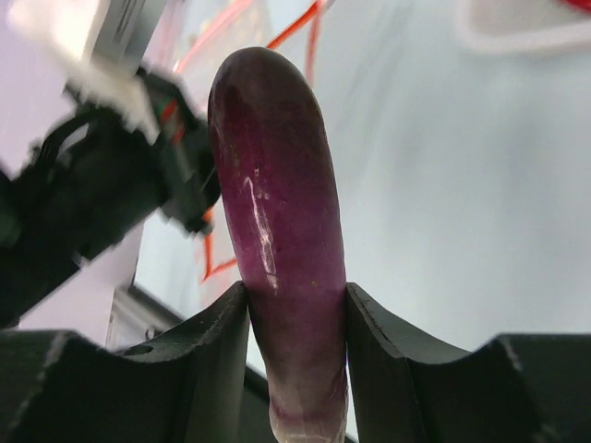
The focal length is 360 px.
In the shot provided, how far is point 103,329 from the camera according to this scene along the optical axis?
33.34 inches

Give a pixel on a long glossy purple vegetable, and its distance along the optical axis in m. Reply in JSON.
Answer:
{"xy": [272, 166], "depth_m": 0.111}

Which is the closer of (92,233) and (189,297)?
(92,233)

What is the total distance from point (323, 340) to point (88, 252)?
135 mm

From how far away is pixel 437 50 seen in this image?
0.392 metres

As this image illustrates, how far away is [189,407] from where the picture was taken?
6.5cm

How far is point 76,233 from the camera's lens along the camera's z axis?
0.176 m

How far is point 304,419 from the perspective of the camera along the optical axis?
12.8cm

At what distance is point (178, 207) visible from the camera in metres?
0.215

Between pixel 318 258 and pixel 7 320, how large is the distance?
0.149 m

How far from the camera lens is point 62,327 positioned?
773mm

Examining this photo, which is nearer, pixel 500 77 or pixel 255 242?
pixel 255 242

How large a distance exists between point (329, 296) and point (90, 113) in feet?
0.535

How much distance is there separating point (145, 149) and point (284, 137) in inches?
4.44

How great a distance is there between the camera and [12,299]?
0.156 metres

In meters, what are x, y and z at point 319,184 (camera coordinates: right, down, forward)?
(0.006, -0.015, 0.119)

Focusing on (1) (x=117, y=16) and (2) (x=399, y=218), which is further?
(2) (x=399, y=218)

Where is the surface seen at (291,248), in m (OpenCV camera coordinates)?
(-0.004, 0.007, 0.117)
